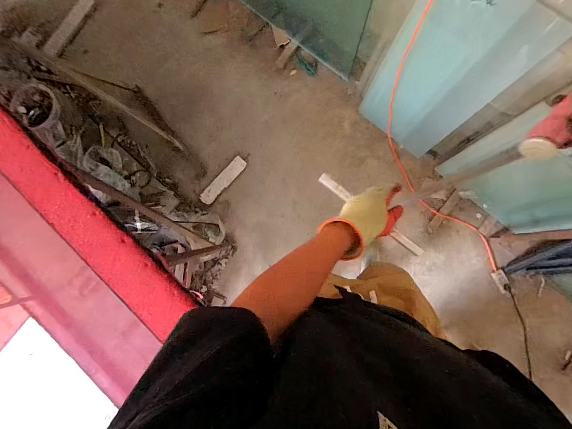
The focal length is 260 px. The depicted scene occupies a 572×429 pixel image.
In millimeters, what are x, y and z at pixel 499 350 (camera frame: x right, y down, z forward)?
(1135, 724, 1362)

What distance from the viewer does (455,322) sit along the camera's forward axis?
1401 millimetres

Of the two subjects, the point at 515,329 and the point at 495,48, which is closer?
the point at 495,48

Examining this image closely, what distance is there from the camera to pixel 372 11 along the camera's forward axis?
1.217 meters

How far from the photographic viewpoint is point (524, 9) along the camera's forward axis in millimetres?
809

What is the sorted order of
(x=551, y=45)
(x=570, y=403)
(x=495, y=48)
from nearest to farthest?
(x=551, y=45), (x=495, y=48), (x=570, y=403)

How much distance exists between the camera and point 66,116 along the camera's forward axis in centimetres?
141.7

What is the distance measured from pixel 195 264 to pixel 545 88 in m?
1.676

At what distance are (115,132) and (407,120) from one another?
1.654 meters

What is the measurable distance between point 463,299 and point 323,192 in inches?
37.68

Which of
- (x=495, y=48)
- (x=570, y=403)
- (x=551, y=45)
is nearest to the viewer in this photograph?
(x=551, y=45)

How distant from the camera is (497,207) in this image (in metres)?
1.663

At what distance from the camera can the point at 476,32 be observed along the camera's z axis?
0.941 meters

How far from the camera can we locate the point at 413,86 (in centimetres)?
122.2

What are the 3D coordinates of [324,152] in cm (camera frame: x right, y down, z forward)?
(22.2, -36.0, 149.8)

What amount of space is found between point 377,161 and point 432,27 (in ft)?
2.146

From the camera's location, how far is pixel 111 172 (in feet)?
4.054

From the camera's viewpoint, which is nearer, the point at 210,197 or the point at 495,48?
the point at 495,48

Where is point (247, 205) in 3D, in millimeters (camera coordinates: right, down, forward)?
(-232, -52, 1527)

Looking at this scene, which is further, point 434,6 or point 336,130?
point 336,130

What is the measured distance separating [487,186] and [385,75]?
3.495ft

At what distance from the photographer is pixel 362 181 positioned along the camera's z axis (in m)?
1.499

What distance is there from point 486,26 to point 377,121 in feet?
1.966
